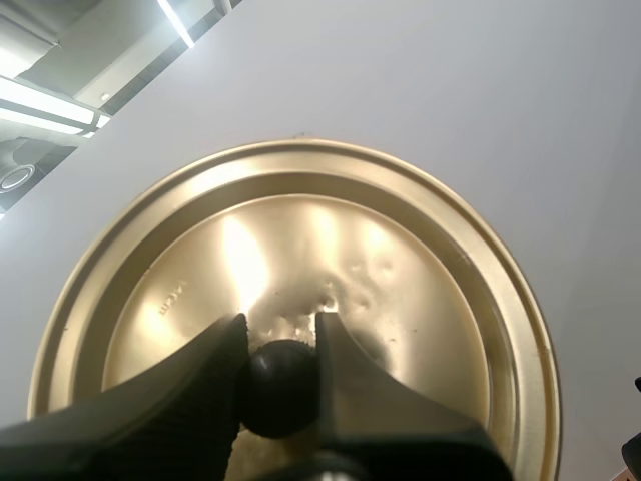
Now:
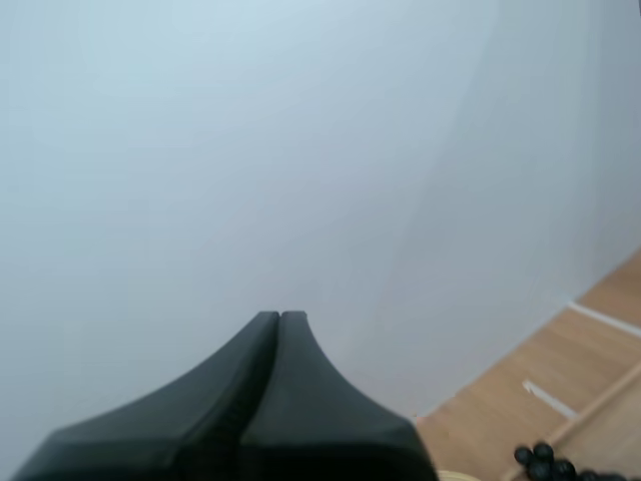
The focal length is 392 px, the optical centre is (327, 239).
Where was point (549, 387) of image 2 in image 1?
out of view
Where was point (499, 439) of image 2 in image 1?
out of view
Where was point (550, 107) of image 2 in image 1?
out of view
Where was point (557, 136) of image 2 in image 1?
out of view
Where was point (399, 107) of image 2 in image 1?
[547, 168]
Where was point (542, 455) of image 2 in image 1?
out of view
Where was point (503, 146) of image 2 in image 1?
out of view
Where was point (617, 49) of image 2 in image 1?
out of view
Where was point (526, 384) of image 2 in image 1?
out of view
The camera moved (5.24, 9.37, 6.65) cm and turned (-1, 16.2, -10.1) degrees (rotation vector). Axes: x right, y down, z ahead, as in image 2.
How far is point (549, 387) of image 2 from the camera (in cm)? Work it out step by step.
In image 1: out of view, so can't triangulate
Depth by eye ~ 53.4 cm
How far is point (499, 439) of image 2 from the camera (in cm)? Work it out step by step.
In image 1: out of view, so can't triangulate
Depth by eye ~ 50.5 cm
